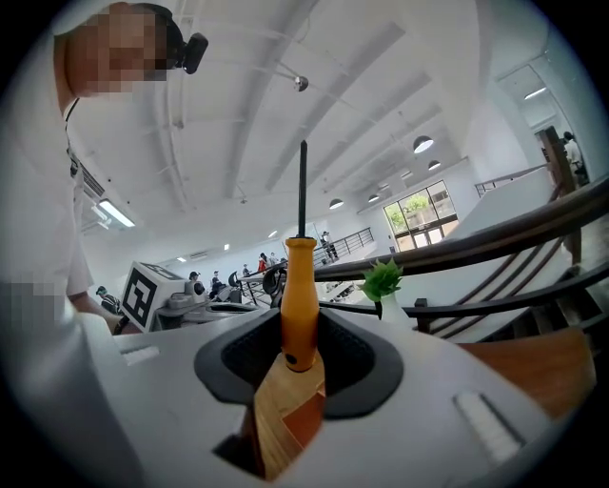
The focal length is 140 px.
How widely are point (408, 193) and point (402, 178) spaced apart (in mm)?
772

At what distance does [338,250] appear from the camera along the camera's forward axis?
6.441 m

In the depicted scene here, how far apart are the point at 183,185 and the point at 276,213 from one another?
3.141 meters

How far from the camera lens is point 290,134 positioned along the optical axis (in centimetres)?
305.4

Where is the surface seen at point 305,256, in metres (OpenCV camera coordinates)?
(0.004, 0.012, 0.100)

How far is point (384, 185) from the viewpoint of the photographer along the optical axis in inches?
222.32

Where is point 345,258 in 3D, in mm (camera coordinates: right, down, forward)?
(2075, 840, 6385)

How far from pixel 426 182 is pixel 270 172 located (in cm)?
609.3

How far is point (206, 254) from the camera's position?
14.771 ft

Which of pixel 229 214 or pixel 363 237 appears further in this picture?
pixel 363 237

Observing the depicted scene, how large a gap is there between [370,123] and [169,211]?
619.2 cm

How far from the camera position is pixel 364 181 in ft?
19.829

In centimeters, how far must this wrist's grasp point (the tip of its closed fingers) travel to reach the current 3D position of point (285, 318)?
1.2

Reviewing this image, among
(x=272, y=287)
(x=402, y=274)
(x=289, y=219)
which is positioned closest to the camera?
(x=402, y=274)

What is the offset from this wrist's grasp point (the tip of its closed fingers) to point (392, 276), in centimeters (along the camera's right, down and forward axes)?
(26.8, 5.0, 25.5)

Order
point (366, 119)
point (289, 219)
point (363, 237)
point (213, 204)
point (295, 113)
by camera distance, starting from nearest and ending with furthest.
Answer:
point (295, 113) < point (366, 119) < point (213, 204) < point (289, 219) < point (363, 237)

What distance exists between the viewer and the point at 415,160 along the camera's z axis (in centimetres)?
435.1

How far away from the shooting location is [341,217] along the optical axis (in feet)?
21.743

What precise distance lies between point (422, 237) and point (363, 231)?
9.203ft

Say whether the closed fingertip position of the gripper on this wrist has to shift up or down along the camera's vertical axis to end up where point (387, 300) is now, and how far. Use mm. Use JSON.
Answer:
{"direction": "down", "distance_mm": 134}

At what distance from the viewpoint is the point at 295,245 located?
0.101 metres

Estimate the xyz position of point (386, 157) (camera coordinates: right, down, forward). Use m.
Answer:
(3.233, -3.094, 4.493)

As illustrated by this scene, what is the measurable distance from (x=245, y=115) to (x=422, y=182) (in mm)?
6601

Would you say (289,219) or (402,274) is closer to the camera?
(402,274)

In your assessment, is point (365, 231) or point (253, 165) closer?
point (253, 165)

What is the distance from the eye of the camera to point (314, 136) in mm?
3275

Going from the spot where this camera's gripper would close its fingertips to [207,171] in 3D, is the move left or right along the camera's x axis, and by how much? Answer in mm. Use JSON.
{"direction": "left", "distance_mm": 2226}
